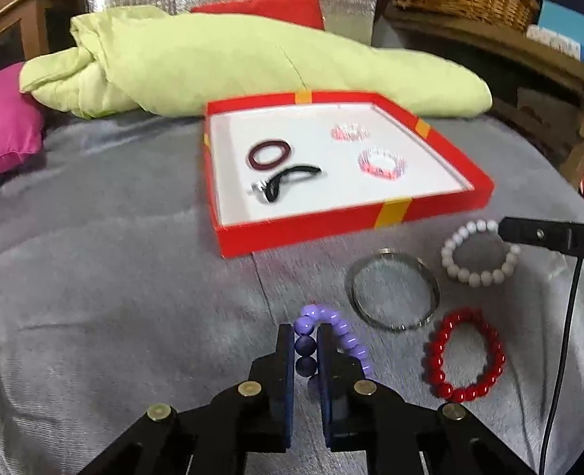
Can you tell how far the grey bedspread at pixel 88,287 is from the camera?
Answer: 7.1in
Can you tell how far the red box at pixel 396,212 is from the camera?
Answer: 8.7in
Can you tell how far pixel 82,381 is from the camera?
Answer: 5.0in
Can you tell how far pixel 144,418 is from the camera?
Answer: 2.4in
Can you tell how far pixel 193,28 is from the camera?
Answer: 12.8in
